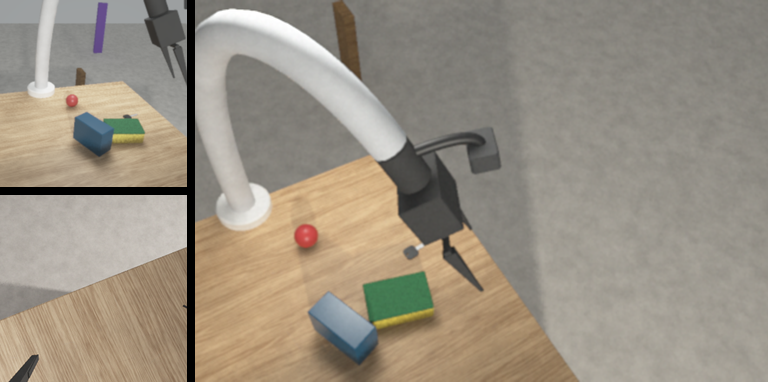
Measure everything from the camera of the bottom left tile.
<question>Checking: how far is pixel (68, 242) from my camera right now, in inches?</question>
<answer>50.3</answer>
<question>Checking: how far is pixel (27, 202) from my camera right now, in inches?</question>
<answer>51.4</answer>
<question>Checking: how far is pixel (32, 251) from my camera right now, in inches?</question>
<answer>48.6</answer>
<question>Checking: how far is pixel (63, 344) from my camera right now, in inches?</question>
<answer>13.0</answer>
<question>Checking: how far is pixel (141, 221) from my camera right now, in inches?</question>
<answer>54.6</answer>
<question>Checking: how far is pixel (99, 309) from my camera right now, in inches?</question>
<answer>13.9</answer>
